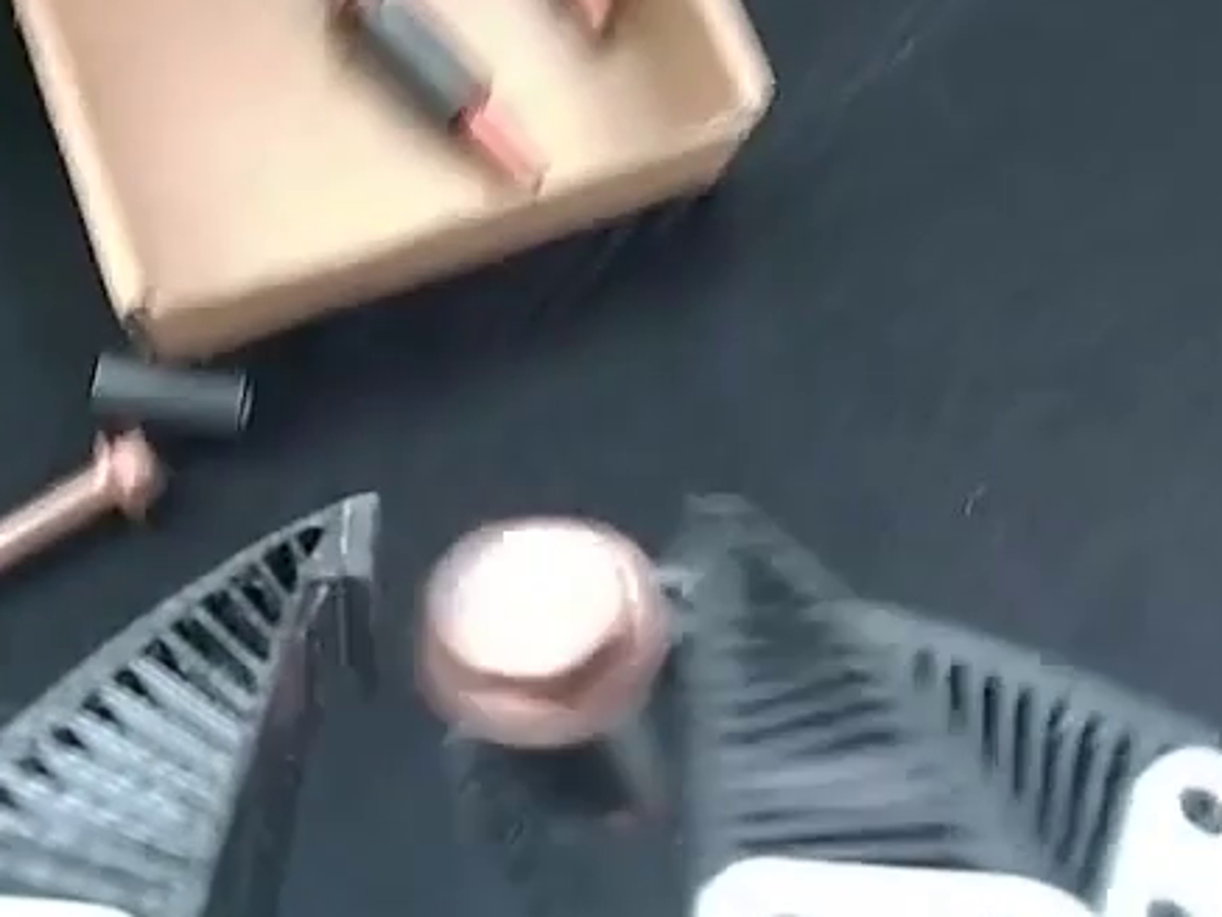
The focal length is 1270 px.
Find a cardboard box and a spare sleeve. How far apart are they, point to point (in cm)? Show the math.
Cardboard box: pixel (166, 15), depth: about 29.6 cm
Spare sleeve: pixel (166, 398), depth: about 27.5 cm
Difference in the image plane: about 8.8 cm
Depth difference = 29.6 - 27.5 = 2.1 cm
Distance = sqrt(difference in the image plane^2 + depth difference^2) = sqrt(8.8^2 + 2.1^2) = 9.0 cm
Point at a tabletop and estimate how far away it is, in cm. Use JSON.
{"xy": [1010, 99], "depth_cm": 32.5}
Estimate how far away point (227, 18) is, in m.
0.297
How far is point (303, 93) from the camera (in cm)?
29.4
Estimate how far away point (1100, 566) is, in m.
0.296
